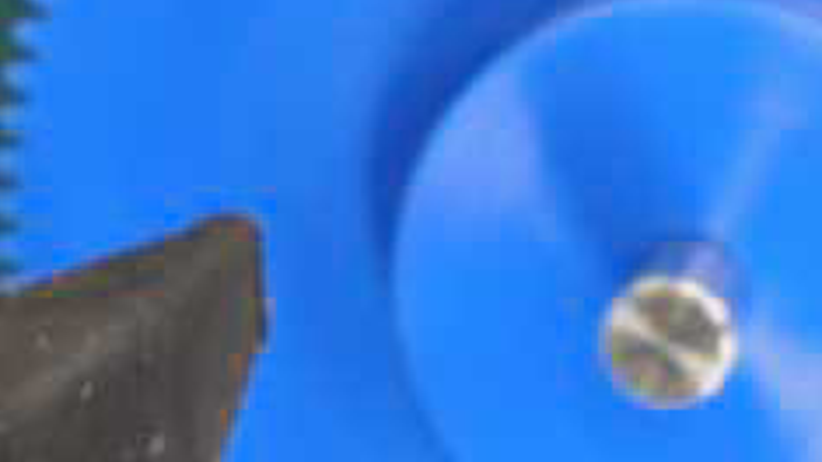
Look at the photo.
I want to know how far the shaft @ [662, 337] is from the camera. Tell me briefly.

From the lens, the shaft @ [662, 337] is about 19.9 cm away.

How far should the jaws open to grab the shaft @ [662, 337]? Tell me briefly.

In reality, the shaft @ [662, 337] is 1.2 cm wide.

